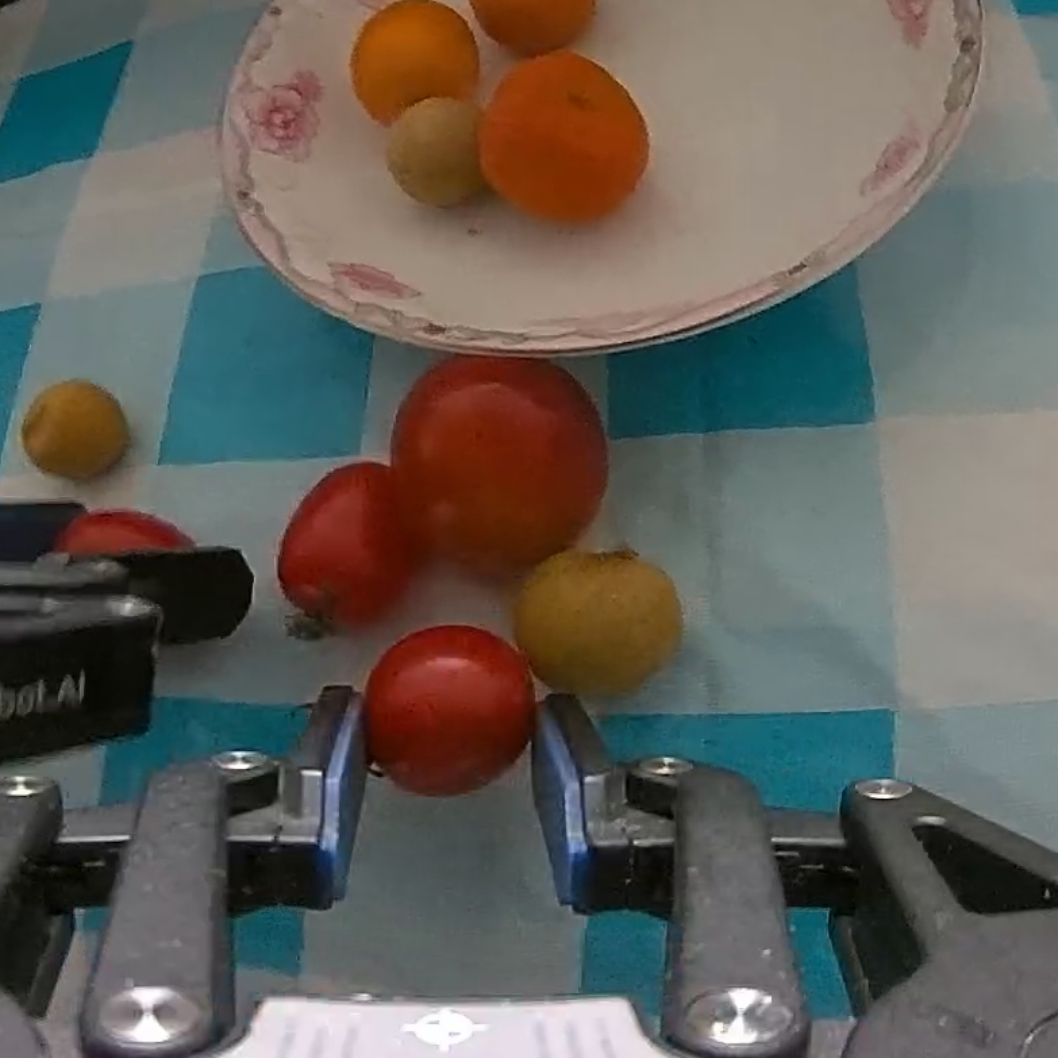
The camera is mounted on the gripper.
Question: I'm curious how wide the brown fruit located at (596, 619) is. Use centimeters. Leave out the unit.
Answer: 3.1

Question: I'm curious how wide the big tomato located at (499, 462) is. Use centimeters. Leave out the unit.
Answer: 4.1

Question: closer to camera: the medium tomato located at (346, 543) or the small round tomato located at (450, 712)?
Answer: small round tomato

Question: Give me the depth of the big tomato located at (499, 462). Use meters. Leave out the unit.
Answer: 0.178

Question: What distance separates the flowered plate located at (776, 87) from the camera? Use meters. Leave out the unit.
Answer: 0.217

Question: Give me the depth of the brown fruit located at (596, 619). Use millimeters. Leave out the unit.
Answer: 172

